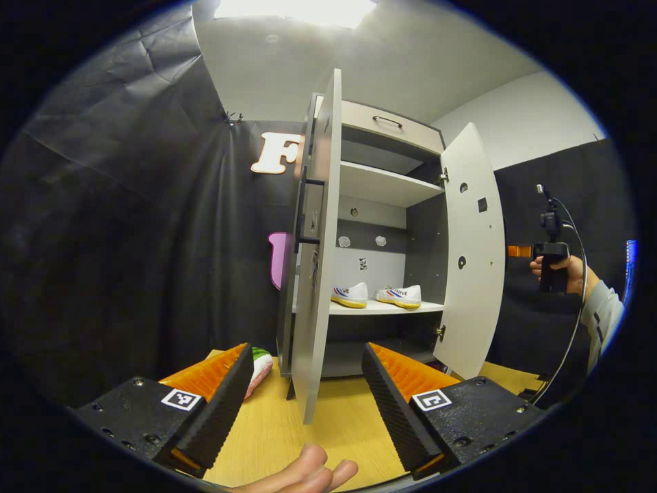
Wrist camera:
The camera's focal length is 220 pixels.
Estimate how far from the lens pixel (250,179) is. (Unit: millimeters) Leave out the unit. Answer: 948
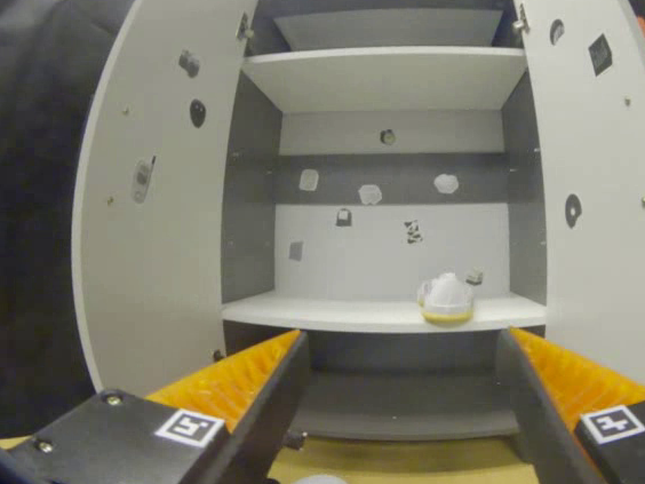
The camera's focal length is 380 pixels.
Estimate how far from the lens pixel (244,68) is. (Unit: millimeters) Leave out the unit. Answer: 567
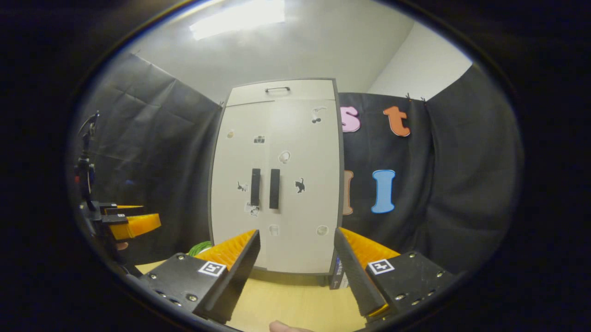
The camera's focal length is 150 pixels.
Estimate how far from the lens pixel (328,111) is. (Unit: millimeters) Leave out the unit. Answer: 543
